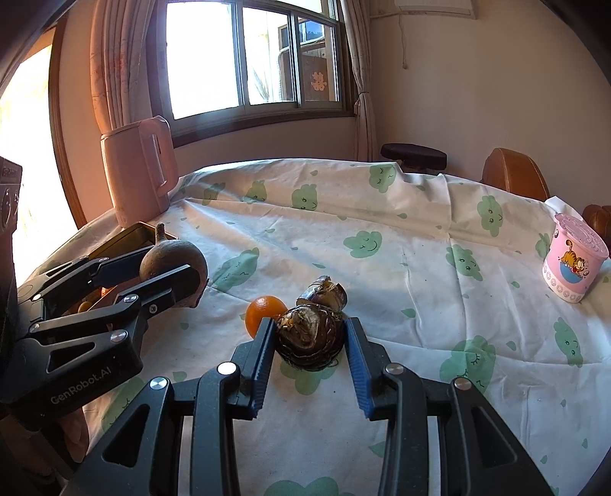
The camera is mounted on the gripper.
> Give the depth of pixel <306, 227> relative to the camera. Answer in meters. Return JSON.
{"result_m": 0.313}
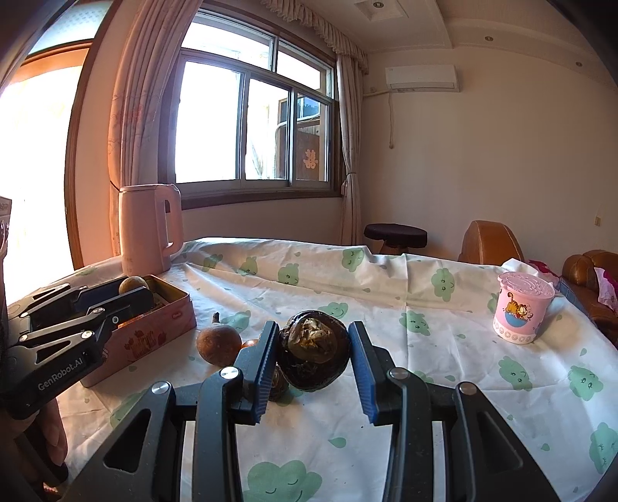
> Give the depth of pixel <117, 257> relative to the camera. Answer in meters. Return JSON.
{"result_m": 0.507}
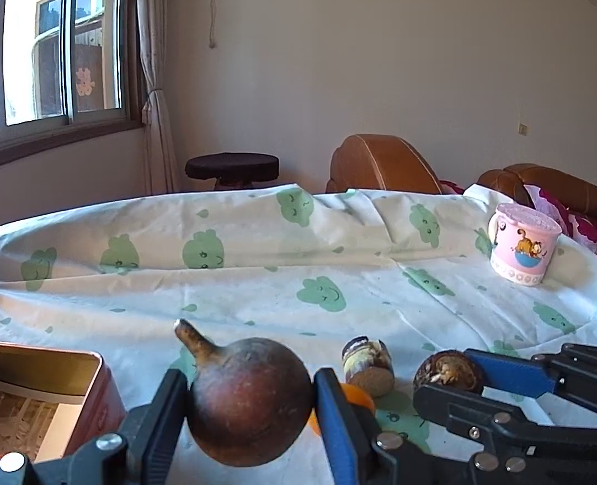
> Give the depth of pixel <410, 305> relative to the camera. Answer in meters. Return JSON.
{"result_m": 0.304}
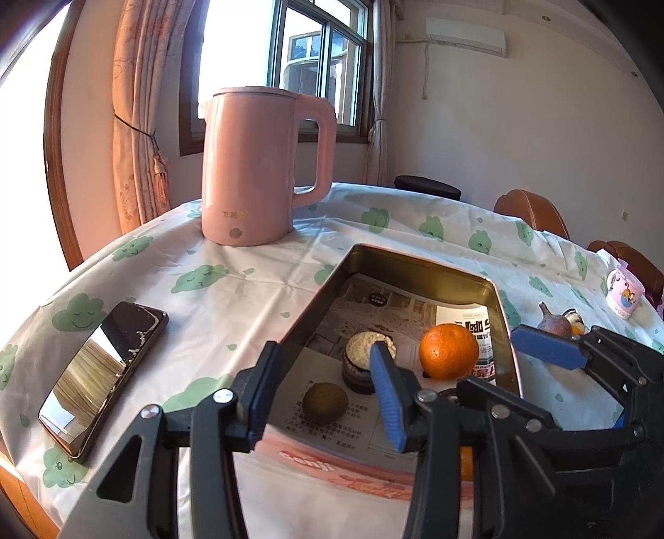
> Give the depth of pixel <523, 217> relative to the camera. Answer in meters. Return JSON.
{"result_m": 1.150}
